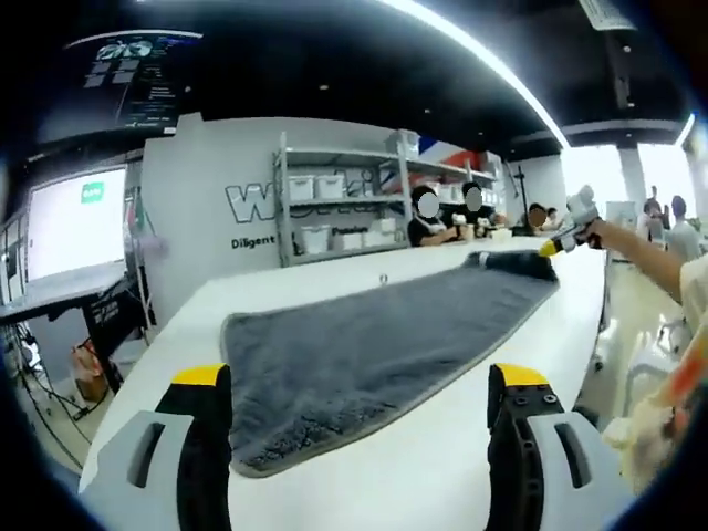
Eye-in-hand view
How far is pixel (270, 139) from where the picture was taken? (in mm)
2552 millimetres
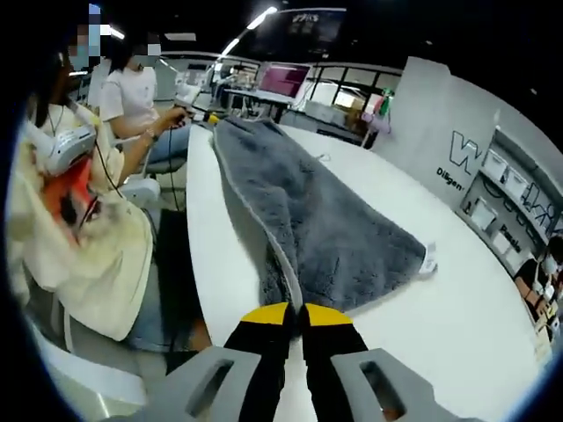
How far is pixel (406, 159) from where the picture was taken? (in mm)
2343 millimetres
